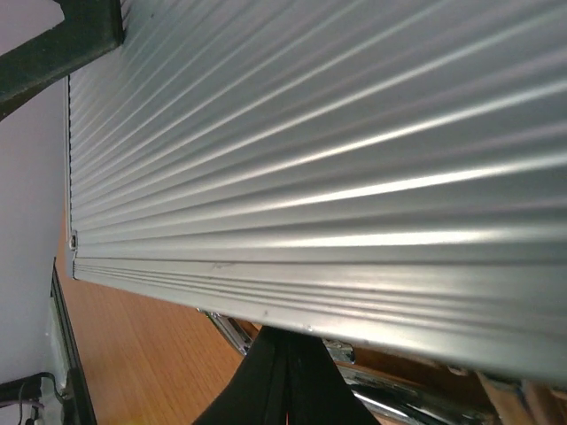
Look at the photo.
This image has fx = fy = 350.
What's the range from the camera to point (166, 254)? Looking through the camera, point (166, 254) is about 7.9 cm away.
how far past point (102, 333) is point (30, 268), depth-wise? The depth offset of point (30, 268) relative to point (102, 333) is 21.5 cm.
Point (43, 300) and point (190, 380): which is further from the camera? Of point (43, 300) and point (190, 380), the more distant from the viewpoint is point (43, 300).
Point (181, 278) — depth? Point (181, 278) sits 7.4 cm from the camera.
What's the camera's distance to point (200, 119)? As far as I can tell, point (200, 119) is 7.0 cm from the camera.
